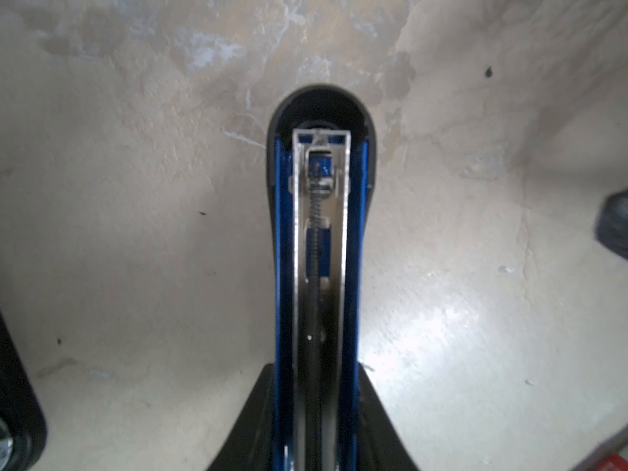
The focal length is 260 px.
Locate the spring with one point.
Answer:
(315,212)

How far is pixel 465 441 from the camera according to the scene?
0.130 meters

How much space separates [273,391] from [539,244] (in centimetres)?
13.4

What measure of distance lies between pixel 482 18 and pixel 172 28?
0.452 ft

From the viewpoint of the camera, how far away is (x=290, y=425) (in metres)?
0.074

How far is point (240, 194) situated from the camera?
0.378 ft

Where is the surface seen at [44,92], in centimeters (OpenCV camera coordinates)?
(-11.3, -5.6, 10.7)

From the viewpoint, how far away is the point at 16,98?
107mm

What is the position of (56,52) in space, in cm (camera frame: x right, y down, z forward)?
(-10.8, -7.2, 10.7)

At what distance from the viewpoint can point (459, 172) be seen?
0.399 feet

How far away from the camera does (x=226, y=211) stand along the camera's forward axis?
0.115 m

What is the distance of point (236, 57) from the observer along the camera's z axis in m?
0.112

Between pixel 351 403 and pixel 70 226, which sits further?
pixel 70 226

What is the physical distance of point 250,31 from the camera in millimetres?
111

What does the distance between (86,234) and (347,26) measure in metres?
0.141

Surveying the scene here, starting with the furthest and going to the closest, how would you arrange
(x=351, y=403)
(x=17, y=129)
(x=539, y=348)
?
1. (x=539, y=348)
2. (x=17, y=129)
3. (x=351, y=403)

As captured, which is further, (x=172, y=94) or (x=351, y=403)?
(x=172, y=94)

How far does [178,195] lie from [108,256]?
0.127ft
